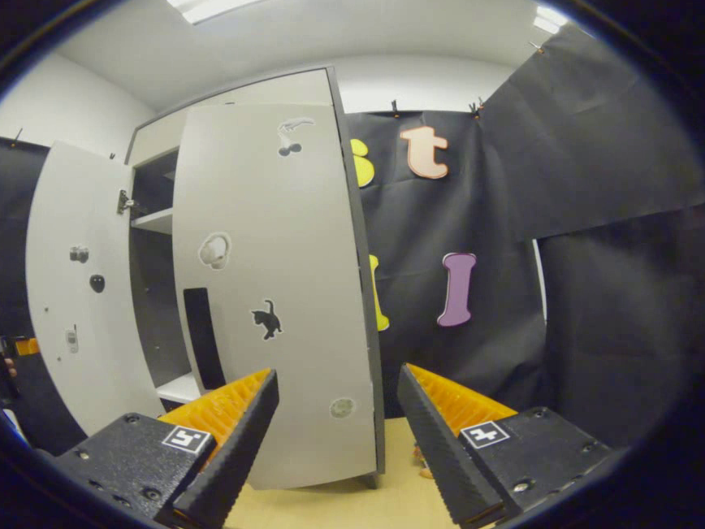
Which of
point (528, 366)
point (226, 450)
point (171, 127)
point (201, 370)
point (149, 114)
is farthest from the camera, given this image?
point (149, 114)

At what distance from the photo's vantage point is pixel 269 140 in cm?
38.5

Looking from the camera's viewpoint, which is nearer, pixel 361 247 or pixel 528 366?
pixel 361 247

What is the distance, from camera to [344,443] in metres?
0.38

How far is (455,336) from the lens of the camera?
0.90 meters

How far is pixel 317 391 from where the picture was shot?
381mm

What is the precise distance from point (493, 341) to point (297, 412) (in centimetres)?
82.2

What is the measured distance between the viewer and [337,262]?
1.286 ft

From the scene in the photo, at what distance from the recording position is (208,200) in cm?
37.2

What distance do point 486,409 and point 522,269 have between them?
99.1 centimetres

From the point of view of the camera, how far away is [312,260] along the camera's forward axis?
39.2 centimetres

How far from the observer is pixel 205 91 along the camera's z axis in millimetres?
1615

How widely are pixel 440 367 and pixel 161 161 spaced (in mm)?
1184

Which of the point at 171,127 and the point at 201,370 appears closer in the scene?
the point at 201,370

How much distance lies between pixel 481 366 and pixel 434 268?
49.5 cm

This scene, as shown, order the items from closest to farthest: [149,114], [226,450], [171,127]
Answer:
[226,450] < [171,127] < [149,114]

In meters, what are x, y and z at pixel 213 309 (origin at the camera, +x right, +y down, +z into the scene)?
(-0.221, 0.082, 0.367)

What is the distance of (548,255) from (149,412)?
4.144 feet

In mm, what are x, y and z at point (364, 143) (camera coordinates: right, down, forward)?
(58, -560, 958)

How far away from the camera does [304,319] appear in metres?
0.39

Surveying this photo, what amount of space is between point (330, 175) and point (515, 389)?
114.2 centimetres

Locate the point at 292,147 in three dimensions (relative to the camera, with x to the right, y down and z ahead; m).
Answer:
(-0.097, -0.225, 0.390)

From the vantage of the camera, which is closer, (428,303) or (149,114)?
(428,303)
